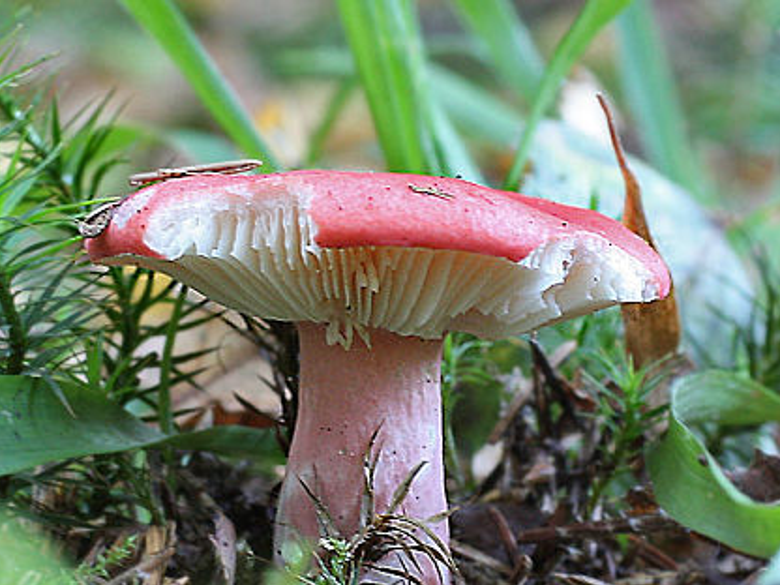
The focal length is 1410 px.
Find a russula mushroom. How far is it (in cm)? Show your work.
Pixel: (374, 306)
Edges: (87, 250), (660, 295)
Span in the image = sqrt((660 - 87)^2 + (295 - 250)^2) = 575 px
Actual span ≈ 6.4 cm
Depth = focal length * actual span / span in the image = 1410 * 6.4 / 575 = 15.7 cm
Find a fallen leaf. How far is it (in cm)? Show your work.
Pixel: (649, 315)
Edges: (600, 96), (657, 360)
Span in the image = sqrt((657 - 600)^2 + (360 - 96)^2) = 270 px
Actual span ≈ 3.9 cm
Depth = focal length * actual span / span in the image = 1410 * 3.9 / 270 = 20.4 cm
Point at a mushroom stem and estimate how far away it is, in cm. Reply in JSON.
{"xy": [355, 424], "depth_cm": 17.4}
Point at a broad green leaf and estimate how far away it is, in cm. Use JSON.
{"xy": [734, 529], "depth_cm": 15.5}
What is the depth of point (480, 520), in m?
0.191
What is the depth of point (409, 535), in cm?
16.5
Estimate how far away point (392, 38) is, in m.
0.230
